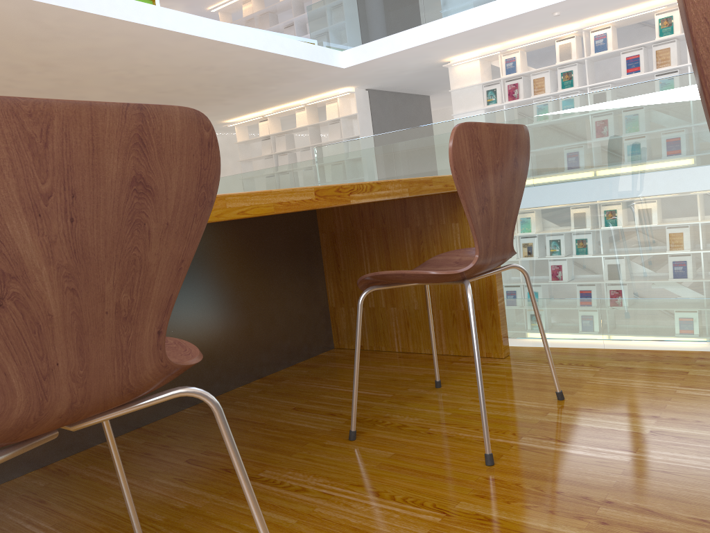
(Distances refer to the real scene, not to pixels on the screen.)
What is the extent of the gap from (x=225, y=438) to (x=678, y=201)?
1539 mm

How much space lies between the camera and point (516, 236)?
2.05 m

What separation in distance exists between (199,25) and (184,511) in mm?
6232

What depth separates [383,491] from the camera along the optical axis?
1.19m

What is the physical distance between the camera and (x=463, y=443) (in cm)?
138

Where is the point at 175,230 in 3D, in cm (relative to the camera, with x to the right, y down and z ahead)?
(-20, -4, 70)

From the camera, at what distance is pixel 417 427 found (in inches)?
59.1

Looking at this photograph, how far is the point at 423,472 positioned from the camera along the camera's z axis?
1.25 m

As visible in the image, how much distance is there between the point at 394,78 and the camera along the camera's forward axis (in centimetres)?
923

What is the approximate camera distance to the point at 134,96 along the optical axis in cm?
867

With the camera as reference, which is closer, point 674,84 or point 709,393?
point 709,393

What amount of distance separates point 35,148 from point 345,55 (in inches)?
313

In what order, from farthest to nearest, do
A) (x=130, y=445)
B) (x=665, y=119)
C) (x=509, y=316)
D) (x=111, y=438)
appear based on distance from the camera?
(x=509, y=316) → (x=665, y=119) → (x=130, y=445) → (x=111, y=438)

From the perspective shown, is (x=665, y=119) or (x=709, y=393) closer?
(x=709, y=393)

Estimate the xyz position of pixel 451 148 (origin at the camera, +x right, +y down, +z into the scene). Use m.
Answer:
(0.19, -0.23, 1.20)

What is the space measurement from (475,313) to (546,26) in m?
6.29

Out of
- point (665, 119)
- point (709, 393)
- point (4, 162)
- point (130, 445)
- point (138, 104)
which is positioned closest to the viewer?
point (4, 162)

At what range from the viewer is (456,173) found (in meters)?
1.22

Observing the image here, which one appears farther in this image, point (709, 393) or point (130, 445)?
point (130, 445)

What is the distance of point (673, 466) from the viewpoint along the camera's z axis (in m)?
1.15

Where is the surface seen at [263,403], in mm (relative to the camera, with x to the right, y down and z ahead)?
(-274, 412, 1850)

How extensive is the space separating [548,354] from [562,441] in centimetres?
27

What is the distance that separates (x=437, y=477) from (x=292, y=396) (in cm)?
75
